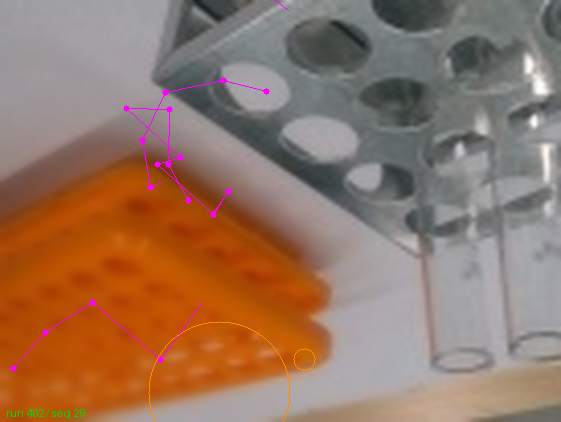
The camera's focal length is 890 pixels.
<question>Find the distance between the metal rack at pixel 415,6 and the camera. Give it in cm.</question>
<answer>18 cm</answer>
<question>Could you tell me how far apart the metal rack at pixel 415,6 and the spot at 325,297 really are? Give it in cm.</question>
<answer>24 cm</answer>
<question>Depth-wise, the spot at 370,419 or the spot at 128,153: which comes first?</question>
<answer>the spot at 128,153</answer>
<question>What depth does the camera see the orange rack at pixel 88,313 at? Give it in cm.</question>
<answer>39 cm</answer>
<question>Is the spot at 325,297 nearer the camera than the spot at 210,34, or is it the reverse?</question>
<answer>the spot at 210,34</answer>
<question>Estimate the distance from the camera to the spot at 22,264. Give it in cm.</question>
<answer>37 cm</answer>
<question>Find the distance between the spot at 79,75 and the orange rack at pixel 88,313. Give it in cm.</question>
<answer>11 cm</answer>
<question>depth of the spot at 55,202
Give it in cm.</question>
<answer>37 cm</answer>
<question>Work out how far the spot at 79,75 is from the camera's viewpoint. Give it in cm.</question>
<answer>32 cm</answer>
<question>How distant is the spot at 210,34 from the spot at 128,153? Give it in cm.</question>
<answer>18 cm</answer>
